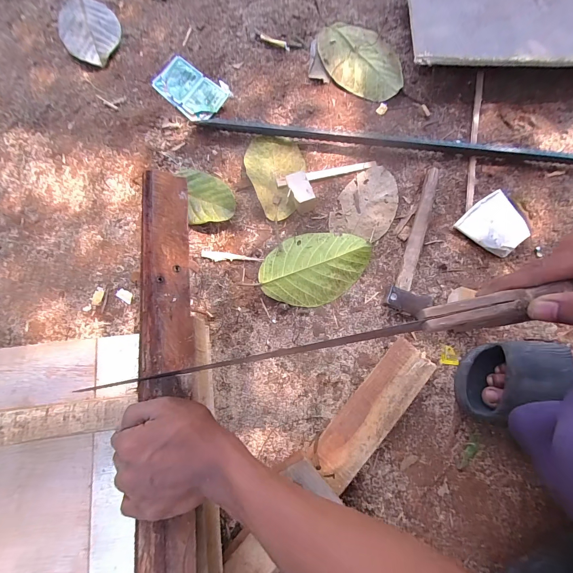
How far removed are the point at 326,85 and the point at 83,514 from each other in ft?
2.582

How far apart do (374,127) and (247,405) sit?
1.791 ft

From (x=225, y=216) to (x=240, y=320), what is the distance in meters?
0.177

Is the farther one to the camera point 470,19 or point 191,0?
point 191,0

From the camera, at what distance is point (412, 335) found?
46.7 cm

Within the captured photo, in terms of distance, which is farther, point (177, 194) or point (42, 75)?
point (42, 75)

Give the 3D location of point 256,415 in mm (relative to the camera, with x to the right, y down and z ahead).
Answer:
(-44, 192, 440)

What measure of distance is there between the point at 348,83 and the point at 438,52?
158mm

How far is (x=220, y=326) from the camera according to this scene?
47.3 centimetres

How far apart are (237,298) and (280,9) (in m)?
0.632

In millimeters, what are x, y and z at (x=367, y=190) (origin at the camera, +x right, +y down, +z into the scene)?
(145, -172, 526)

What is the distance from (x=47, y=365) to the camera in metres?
0.409

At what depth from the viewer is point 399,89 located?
560 mm

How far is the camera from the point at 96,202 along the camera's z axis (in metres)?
0.519

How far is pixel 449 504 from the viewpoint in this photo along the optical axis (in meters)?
0.406

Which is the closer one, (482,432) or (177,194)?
(177,194)

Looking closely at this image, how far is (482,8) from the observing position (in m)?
0.569

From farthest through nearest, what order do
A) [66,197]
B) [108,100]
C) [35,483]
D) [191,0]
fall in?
1. [191,0]
2. [108,100]
3. [66,197]
4. [35,483]

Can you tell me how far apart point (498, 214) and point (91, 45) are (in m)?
0.833

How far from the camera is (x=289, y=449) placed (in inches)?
16.80

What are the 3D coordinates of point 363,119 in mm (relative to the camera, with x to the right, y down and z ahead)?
(147, -321, 566)

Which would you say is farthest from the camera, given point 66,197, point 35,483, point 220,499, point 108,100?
point 108,100

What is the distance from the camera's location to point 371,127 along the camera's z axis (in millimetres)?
562
